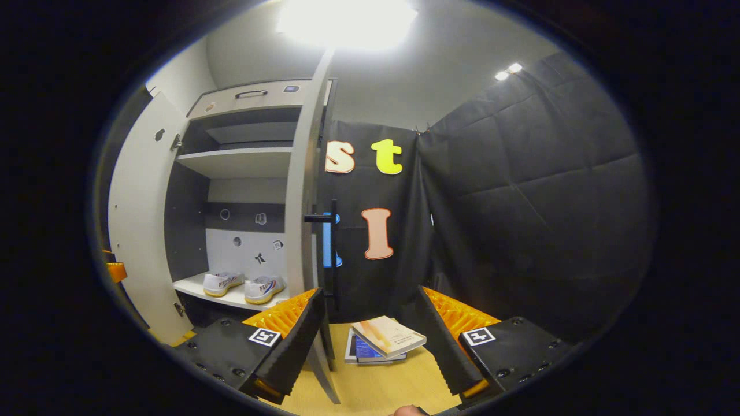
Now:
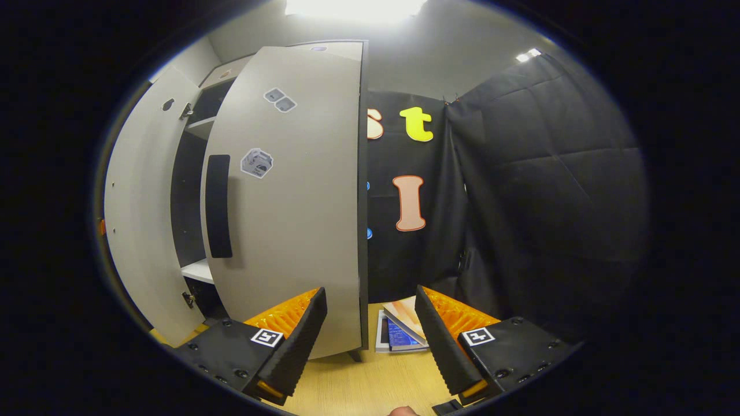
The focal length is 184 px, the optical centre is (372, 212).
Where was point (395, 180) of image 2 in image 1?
[364, 212]
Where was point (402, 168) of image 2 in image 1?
[371, 201]
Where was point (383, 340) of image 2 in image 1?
[351, 353]
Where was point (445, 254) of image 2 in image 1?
[413, 280]
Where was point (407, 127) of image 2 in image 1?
[378, 161]
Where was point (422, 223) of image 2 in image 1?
[390, 251]
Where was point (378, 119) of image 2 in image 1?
[350, 153]
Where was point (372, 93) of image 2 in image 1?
[345, 126]
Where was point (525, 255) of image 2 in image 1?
[487, 279]
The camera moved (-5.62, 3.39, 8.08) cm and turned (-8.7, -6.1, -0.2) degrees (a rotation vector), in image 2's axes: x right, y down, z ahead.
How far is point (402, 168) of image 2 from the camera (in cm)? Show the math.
Match in image 1: (371, 201)
Lens distortion: too large to triangulate
Depth by eye ≈ 98.8 cm
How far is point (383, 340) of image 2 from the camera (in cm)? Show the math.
Match in image 1: (351, 353)
Lens distortion: too large to triangulate
Depth by eye ≈ 43.9 cm
